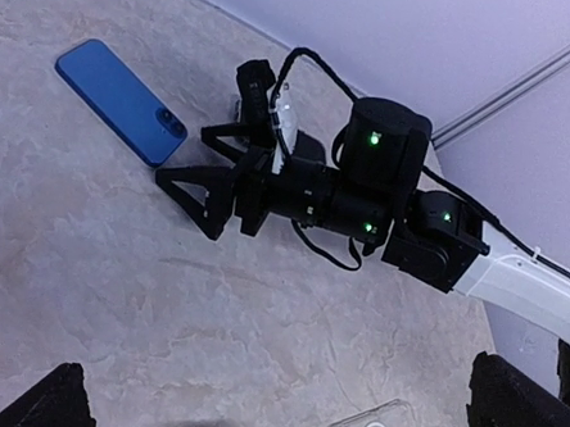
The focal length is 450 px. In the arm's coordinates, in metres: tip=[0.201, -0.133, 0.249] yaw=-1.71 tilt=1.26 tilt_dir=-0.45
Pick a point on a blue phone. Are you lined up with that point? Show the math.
Blue phone: at (90, 68)
Going straight down, the gripper lands at: (28, 422)
Gap right in the image ≈ -0.028 m, ignoring height (the point only appears right of the landing spot because of the viewpoint)
Gap up in the image ≈ 0.320 m
Image right, in the arm's axes = (cos(yaw), sin(yaw)) = (cos(-1.71), sin(-1.71)) = (-0.139, -0.990)
Image up, in the arm's axes = (-sin(yaw), cos(yaw)) = (0.990, -0.139)
Move = gap right * image right + gap up * image up = -0.028 * (-0.139, -0.990) + 0.320 * (0.990, -0.139) = (0.321, -0.017) m
Goal = tip + move = (0.201, -0.133) + (0.321, -0.017) = (0.522, -0.150) m
Length of the move = sqrt(0.321^2 + (-0.017)^2) = 0.321 m
Lined up (within 0.02 m)? 0.321 >= 0.02, so no
